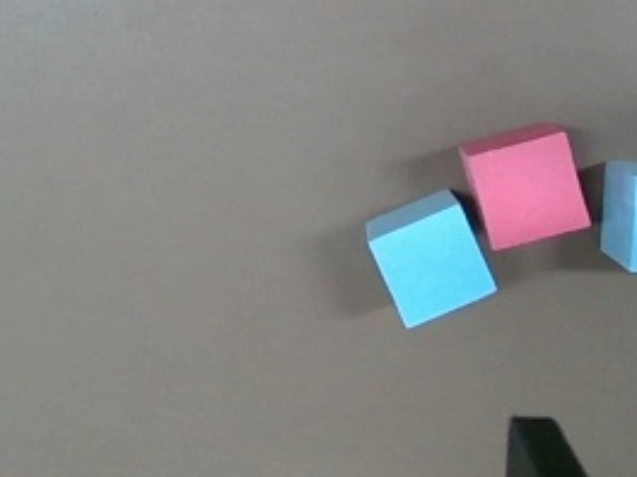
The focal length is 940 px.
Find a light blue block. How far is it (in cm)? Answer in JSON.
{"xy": [423, 246], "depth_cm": 56.6}
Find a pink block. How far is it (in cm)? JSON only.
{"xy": [519, 174], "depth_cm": 55.9}
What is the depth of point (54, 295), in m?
0.641
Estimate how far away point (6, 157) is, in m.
0.634
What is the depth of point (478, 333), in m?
0.628
